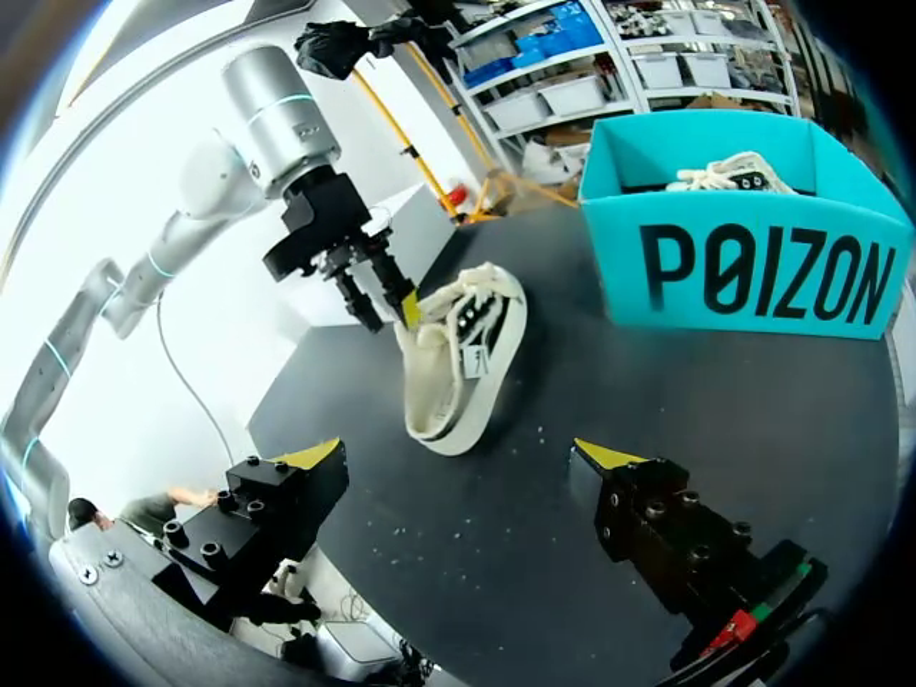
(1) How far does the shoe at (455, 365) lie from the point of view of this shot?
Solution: roughly 11.9 inches
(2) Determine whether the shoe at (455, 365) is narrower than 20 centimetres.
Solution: yep
